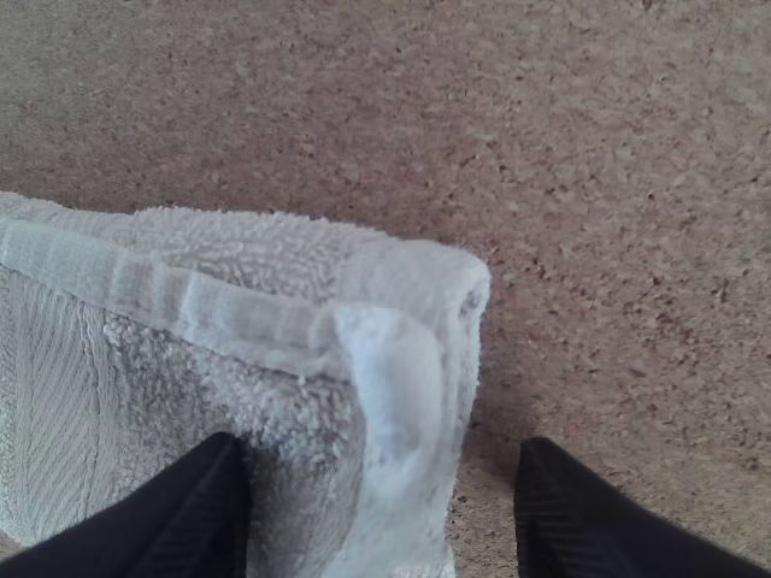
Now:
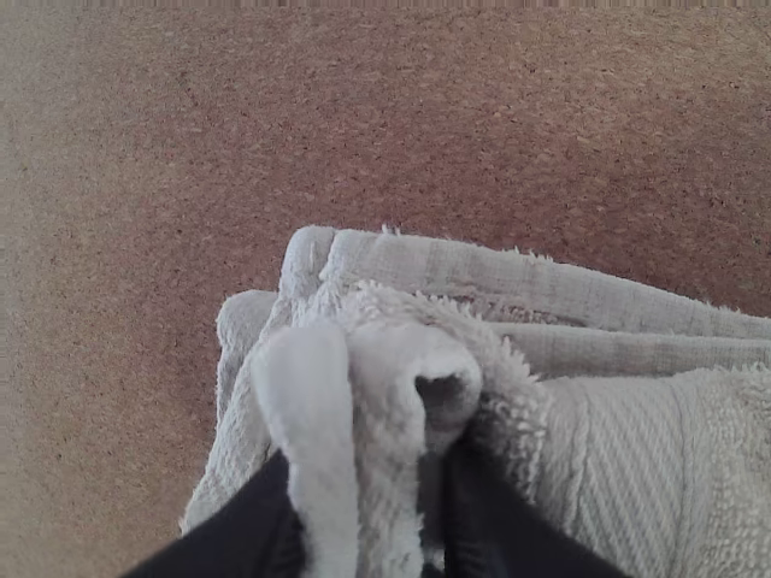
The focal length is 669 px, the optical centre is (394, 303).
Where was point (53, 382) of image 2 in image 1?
out of view
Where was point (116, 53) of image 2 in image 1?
out of view
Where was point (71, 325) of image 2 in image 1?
out of view
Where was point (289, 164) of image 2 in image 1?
out of view
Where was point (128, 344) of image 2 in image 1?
out of view
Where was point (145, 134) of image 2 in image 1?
out of view
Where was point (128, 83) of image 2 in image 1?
out of view
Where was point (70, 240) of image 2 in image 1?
out of view
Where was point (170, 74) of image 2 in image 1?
out of view
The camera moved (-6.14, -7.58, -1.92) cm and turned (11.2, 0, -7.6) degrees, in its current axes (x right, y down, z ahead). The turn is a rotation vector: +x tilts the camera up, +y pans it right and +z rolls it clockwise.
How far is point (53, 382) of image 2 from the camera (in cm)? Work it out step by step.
Same point in image 1: out of view, so can't triangulate
Estimated depth: about 18.1 cm
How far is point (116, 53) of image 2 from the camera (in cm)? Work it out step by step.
Same point in image 1: out of view, so can't triangulate
Estimated depth: about 17.9 cm
